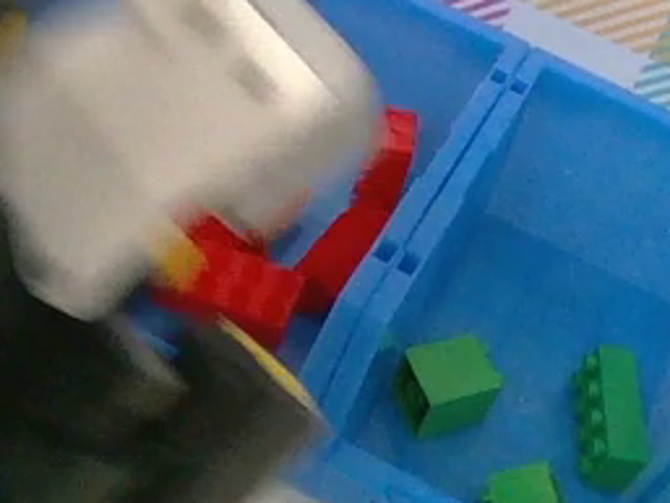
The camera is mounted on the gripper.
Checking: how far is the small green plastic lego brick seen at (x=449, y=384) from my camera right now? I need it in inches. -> 18.7 in
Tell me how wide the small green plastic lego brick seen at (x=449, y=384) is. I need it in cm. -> 4.8 cm
